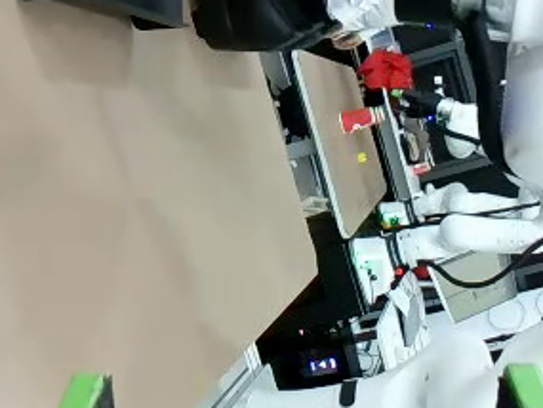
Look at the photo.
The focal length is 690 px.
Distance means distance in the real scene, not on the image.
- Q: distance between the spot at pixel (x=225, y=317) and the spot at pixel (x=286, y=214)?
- Straight line: 355 mm.
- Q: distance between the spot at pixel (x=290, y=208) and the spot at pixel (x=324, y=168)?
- Straight line: 889 mm.
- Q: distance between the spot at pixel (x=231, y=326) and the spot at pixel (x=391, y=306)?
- Straight line: 1638 mm.
